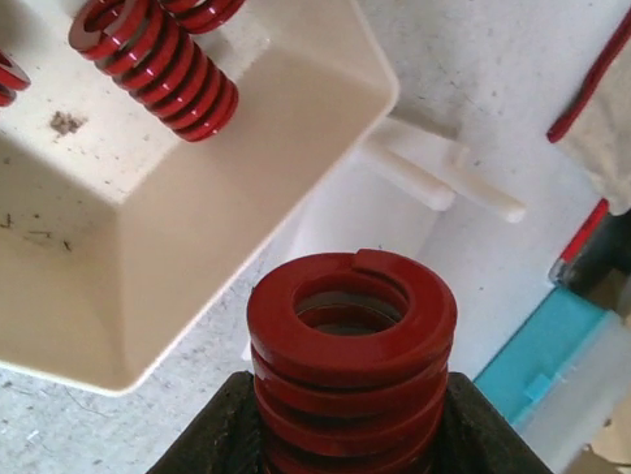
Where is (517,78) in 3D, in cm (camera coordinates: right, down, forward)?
(14.2, -11.1, 34.5)

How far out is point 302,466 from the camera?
76mm

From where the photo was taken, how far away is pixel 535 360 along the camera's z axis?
1.979ft

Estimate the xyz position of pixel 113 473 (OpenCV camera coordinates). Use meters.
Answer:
(-0.118, 0.139, 0.309)

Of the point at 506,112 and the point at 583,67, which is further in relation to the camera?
the point at 583,67

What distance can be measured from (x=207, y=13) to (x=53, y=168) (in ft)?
0.266

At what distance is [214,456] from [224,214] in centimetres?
13.4

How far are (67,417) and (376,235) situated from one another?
19.4cm

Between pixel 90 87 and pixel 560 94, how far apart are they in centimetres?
35.3

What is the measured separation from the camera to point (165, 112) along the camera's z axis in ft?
0.589

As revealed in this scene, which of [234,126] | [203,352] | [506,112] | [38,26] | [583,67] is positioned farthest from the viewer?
[583,67]

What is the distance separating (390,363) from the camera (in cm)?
6.8

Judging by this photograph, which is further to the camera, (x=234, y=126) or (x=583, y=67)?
(x=583, y=67)

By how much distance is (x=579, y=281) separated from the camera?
63.1cm

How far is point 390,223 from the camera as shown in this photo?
1.046 ft

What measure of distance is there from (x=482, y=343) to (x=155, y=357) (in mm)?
478

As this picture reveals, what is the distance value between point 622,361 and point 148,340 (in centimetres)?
58.2

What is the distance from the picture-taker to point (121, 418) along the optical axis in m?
0.288

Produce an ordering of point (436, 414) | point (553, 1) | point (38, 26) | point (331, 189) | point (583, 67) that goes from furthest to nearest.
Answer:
point (583, 67) → point (553, 1) → point (331, 189) → point (38, 26) → point (436, 414)

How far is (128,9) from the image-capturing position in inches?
6.05

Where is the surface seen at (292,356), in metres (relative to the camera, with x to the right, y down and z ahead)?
(-0.003, 0.016, 0.070)

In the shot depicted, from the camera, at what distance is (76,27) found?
0.163 meters

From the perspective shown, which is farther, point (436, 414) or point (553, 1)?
point (553, 1)
